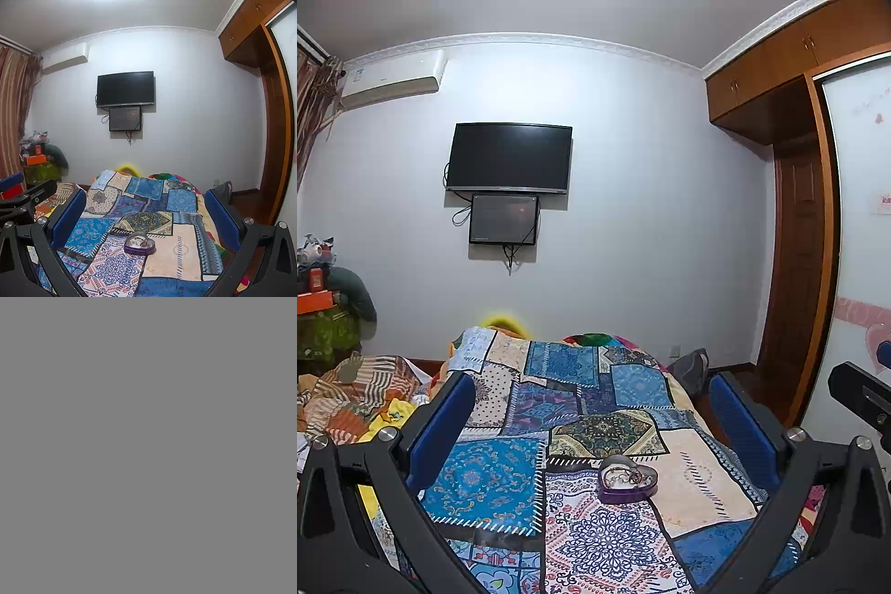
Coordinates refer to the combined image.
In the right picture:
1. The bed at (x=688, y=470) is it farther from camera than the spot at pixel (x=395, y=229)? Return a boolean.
False
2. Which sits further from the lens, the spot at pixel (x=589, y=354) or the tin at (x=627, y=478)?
The spot at pixel (x=589, y=354)
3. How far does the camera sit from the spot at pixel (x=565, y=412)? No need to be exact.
~65 centimeters
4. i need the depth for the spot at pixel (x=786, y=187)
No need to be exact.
~180 centimeters
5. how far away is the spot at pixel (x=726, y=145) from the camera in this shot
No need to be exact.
~184 centimeters
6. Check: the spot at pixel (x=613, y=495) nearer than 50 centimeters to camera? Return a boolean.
True
